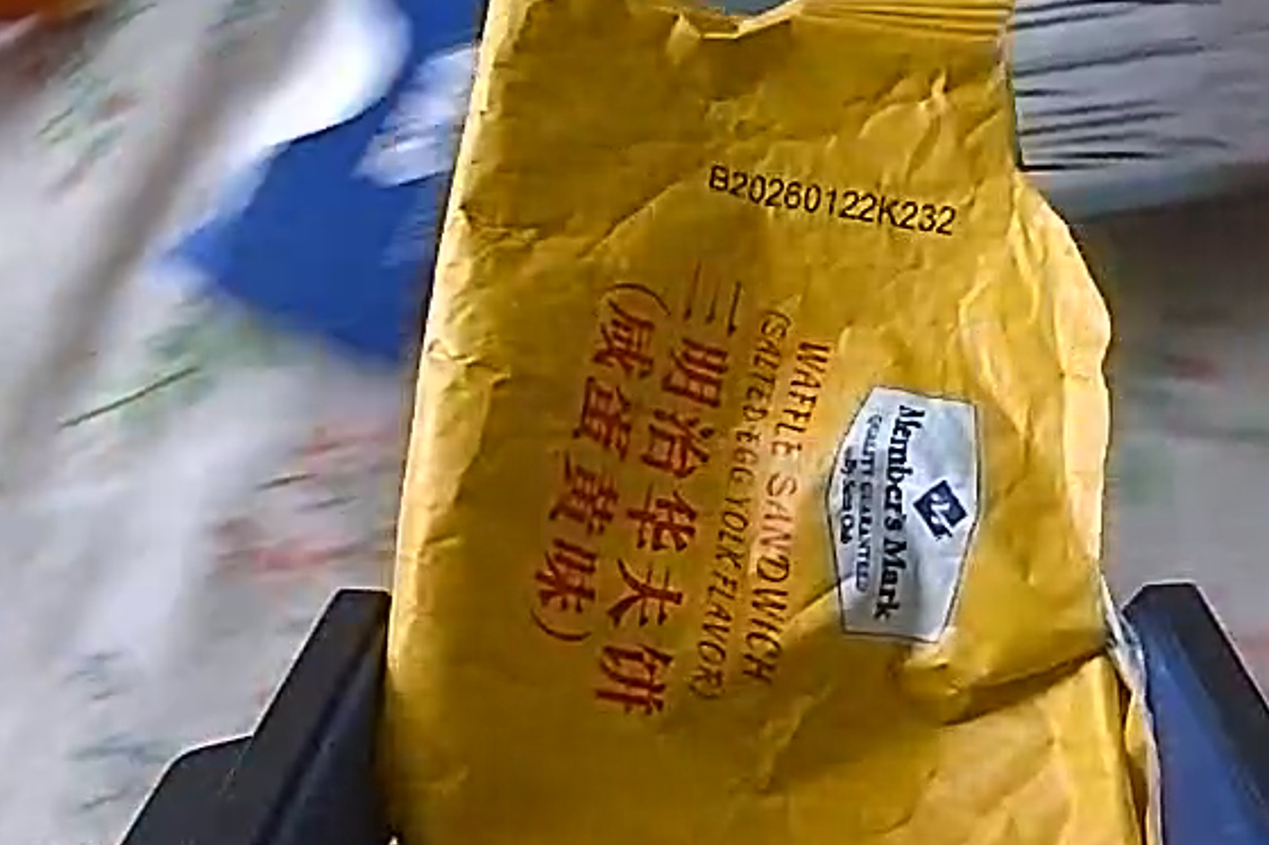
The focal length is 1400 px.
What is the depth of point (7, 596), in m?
0.21
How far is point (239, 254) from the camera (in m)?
0.22
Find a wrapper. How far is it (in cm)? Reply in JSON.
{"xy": [764, 549], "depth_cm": 11.1}
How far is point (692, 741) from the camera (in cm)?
10.4
